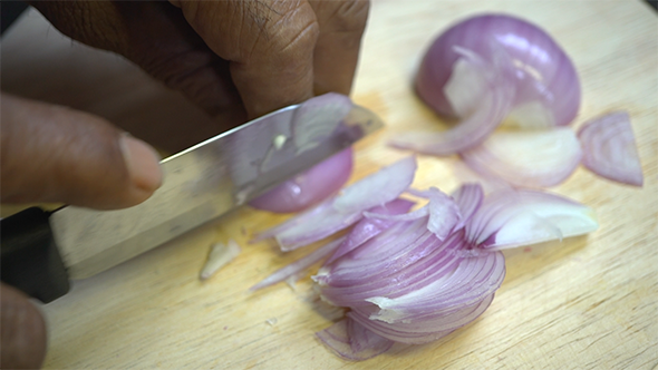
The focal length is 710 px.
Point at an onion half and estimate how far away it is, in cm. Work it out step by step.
Location: (511, 60)
Endpoints: (427, 50), (579, 85)
Apparent size = √((579 − 427)² + (85 − 50)²) = 156 px
Physical size ≈ 4.9 cm
Distance from the camera = focal length × physical size ÷ apparent size = 710 × 4.9 ÷ 156 = 22.3 cm
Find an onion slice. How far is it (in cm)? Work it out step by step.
Location: (344, 206)
Endpoints: (254, 240), (415, 168)
Apparent size = √((415 − 254)² + (240 − 168)²) = 176 px
Physical size ≈ 5.0 cm
Distance from the camera = focal length × physical size ÷ apparent size = 710 × 5.0 ÷ 176 = 20.2 cm
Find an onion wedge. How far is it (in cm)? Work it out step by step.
Location: (528, 220)
Endpoints: (466, 225), (593, 214)
Apparent size = √((593 − 466)² + (225 − 214)²) = 127 px
Physical size ≈ 3.5 cm
Distance from the camera = focal length × physical size ÷ apparent size = 710 × 3.5 ÷ 127 = 19.6 cm
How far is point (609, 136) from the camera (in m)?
0.22
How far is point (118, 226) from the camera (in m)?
0.18
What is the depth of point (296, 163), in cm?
20.6
